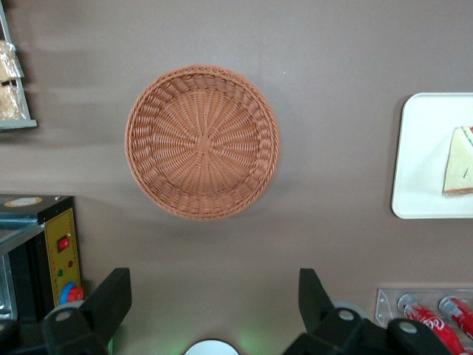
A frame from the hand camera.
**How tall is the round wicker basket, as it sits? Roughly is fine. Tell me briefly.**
It's 2 in tall.

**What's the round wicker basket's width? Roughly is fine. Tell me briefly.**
Maybe 11 in.

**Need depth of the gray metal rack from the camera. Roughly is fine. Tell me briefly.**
About 22 in from the camera.

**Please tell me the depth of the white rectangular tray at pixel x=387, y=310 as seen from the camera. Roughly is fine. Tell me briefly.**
27 in from the camera.

